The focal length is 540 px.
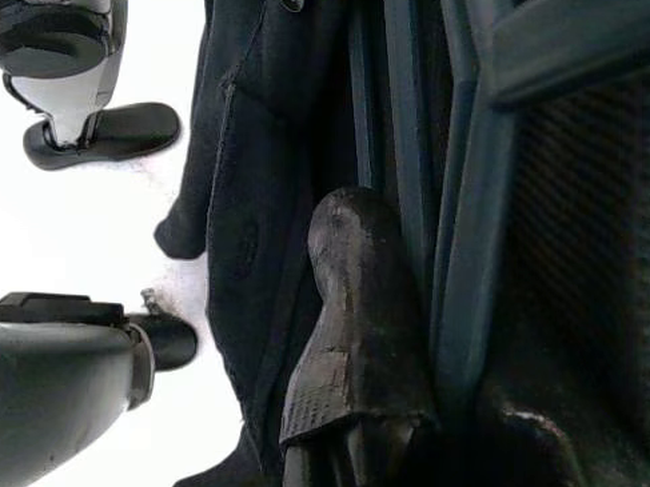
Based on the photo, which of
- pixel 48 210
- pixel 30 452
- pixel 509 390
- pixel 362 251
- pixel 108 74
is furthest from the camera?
pixel 48 210

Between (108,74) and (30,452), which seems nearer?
(30,452)

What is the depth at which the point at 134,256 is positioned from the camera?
24.83 inches

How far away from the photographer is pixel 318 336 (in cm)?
6.5

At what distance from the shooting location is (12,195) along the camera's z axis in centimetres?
61.8

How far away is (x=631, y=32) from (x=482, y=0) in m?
0.02

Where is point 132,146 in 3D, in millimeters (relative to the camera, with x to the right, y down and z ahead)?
(-230, -117, 635)

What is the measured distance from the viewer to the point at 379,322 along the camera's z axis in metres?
0.06

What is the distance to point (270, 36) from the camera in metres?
0.12

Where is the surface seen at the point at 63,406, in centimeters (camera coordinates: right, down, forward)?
(-11.2, 7.0, 22.9)

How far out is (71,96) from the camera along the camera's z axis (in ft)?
1.34

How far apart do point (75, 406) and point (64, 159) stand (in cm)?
45.5

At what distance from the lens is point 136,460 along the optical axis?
0.61 meters

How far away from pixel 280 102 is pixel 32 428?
0.555 feet

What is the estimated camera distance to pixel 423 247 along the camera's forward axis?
0.07m

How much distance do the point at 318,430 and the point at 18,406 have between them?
188 mm

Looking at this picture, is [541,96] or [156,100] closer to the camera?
[541,96]

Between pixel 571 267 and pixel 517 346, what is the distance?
12 mm

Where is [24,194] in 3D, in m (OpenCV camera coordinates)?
(-0.352, -0.058, 0.620)

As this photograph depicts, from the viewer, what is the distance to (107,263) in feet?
2.05

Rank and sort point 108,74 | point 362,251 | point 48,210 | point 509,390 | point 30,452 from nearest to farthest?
point 509,390, point 362,251, point 30,452, point 108,74, point 48,210

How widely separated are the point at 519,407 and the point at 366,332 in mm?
18
